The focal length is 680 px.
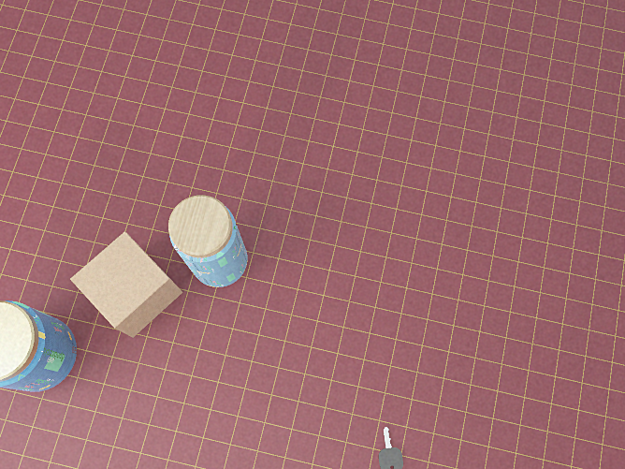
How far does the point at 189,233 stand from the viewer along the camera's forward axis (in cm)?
64.9

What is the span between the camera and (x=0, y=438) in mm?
736

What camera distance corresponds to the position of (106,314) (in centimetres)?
69.8

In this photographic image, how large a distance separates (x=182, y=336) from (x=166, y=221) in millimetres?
137

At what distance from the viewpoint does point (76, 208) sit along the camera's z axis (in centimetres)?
80.8

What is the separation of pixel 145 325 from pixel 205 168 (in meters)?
0.198

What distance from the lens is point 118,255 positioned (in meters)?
0.715

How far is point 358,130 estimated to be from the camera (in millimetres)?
835

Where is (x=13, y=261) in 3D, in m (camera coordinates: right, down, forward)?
(-0.342, 0.031, 0.790)

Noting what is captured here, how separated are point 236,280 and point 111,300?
140 mm

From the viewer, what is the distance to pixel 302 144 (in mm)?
830

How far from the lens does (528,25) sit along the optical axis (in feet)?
2.870

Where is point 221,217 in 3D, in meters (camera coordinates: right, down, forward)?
(-0.087, -0.016, 0.654)

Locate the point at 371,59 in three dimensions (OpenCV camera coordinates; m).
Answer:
(0.075, -0.220, 0.862)

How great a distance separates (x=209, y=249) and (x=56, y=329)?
197 mm

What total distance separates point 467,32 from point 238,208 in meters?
0.370

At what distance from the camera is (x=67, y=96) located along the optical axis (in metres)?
0.848
